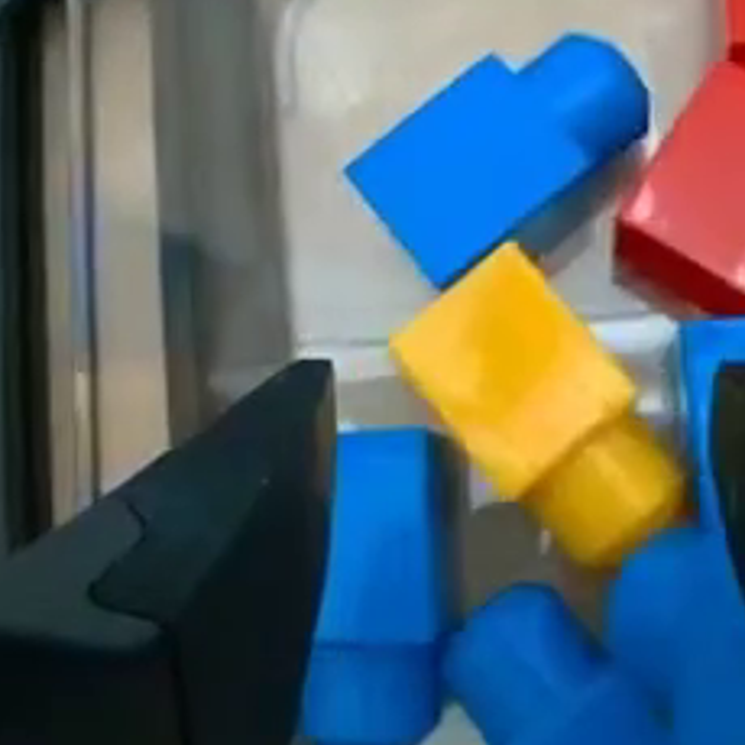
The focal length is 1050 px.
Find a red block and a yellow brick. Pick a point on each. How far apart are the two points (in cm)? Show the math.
Red block: at (720, 215), depth ≈ 18.8 cm
Yellow brick: at (503, 361), depth ≈ 18.6 cm
Difference across the image ≈ 4.7 cm
Depth difference = 18.8 - 18.6 = 0.2 cm
Straight-line distance = √(difference across the image² + depth difference²) = √(4.7² + 0.2²) = 4.7 cm
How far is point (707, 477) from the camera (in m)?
0.172
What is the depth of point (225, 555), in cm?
6.9
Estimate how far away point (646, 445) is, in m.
0.184
